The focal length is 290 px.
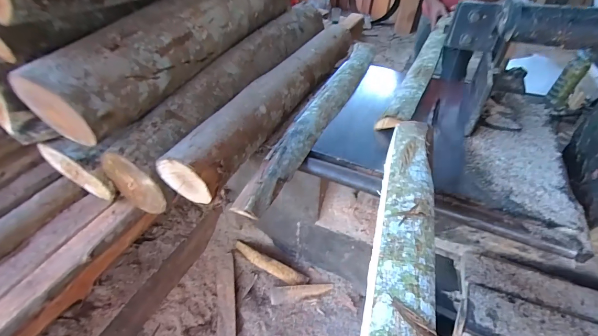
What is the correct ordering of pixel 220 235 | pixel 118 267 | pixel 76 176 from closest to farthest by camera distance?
pixel 76 176 → pixel 118 267 → pixel 220 235

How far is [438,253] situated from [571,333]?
377 millimetres

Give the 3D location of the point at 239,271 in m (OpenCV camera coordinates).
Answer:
(-0.264, 0.459, 1.306)

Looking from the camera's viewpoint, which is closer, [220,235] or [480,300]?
[480,300]

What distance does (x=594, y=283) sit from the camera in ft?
2.767

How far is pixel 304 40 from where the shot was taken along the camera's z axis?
137.2 centimetres

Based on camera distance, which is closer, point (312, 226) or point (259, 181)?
point (259, 181)

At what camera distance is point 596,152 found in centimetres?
85.1

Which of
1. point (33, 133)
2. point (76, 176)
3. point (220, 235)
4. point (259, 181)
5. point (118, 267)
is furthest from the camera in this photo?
point (220, 235)

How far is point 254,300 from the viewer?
1.274 m

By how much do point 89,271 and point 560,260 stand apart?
4.620ft

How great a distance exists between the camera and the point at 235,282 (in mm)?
1280

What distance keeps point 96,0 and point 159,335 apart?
113.9 cm

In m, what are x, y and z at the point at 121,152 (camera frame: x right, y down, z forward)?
(-0.475, -0.041, 0.788)

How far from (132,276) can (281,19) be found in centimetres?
121.9

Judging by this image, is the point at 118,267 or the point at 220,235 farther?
the point at 220,235

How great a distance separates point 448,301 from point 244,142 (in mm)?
1080

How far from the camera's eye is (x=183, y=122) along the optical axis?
90.1cm

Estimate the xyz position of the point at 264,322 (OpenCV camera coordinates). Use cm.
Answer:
(-14.6, 64.5, 123.2)

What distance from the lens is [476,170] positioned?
31.37 inches

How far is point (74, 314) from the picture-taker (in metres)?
0.911

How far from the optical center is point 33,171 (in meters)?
1.047

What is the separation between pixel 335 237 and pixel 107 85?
2.894 ft
